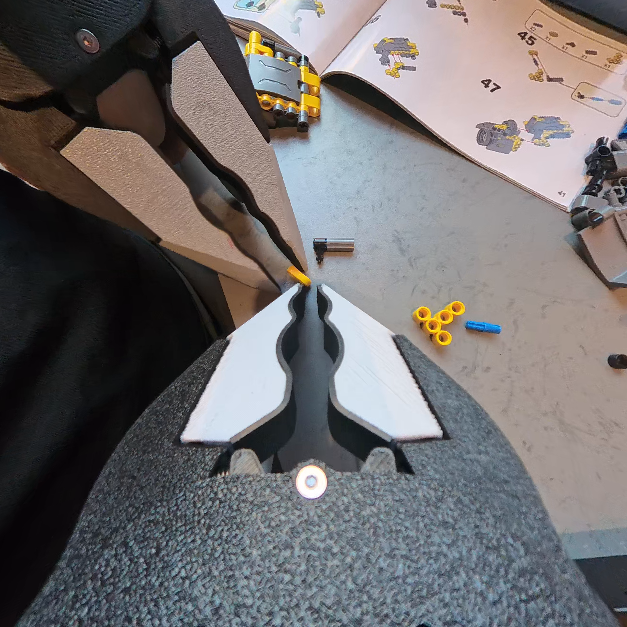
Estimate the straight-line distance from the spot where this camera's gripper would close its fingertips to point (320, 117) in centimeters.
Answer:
12.2

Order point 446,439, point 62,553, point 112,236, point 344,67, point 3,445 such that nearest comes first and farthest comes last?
point 446,439 < point 3,445 < point 62,553 < point 344,67 < point 112,236

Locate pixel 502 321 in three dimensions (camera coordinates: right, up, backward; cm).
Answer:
(10.4, -0.4, -14.4)

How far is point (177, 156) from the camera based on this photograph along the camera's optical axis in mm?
140

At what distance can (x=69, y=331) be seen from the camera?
5.72 inches

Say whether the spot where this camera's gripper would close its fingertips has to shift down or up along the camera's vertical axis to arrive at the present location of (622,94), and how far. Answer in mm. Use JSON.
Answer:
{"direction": "up", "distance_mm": 123}

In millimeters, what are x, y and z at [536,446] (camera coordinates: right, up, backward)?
(111, -66, -131)

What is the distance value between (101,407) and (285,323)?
12.4 cm

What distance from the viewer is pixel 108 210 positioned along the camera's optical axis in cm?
10.1

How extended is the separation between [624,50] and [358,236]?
0.214m

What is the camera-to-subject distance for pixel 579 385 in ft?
0.443

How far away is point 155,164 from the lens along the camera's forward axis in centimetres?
10.3

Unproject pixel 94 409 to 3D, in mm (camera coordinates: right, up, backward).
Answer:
(-119, -52, -143)

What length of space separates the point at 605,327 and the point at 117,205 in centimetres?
23.9

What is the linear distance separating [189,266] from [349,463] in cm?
21.5

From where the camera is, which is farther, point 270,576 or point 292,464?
point 292,464

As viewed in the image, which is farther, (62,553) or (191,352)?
(191,352)

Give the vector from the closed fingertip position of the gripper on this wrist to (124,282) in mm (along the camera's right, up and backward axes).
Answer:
(-130, 7, -29)

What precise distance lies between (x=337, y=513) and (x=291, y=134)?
205 mm

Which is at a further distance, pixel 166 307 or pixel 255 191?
pixel 166 307

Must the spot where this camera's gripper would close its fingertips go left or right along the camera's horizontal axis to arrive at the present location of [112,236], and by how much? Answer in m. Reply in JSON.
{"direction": "left", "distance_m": 0.152}

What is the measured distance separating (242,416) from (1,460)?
130 mm

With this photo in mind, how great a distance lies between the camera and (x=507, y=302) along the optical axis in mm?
146

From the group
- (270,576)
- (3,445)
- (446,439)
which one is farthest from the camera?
(3,445)

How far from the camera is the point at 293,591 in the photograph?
39mm

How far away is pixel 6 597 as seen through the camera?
4.71 inches

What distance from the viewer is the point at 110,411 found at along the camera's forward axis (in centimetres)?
14.9
